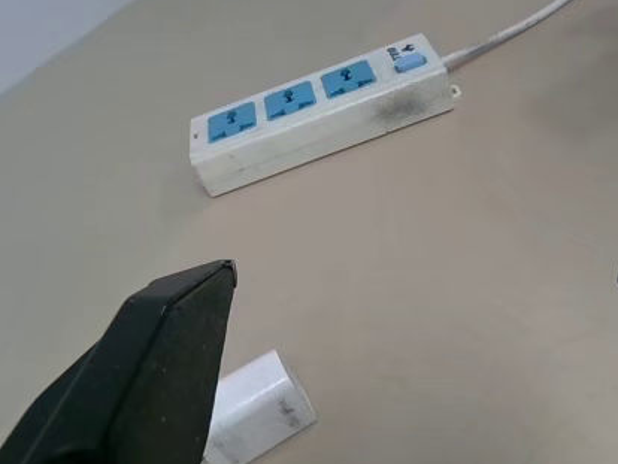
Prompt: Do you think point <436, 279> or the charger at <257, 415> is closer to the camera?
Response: That's the charger at <257, 415>.

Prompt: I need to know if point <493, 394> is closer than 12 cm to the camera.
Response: no

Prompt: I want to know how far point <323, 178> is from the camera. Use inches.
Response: That's 15.1 in.

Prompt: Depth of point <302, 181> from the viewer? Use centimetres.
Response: Its depth is about 38.9 cm.

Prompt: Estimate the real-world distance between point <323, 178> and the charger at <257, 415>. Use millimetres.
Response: About 177 mm, straight-line.

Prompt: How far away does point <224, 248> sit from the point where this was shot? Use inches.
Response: It's roughly 14.6 in from the lens.

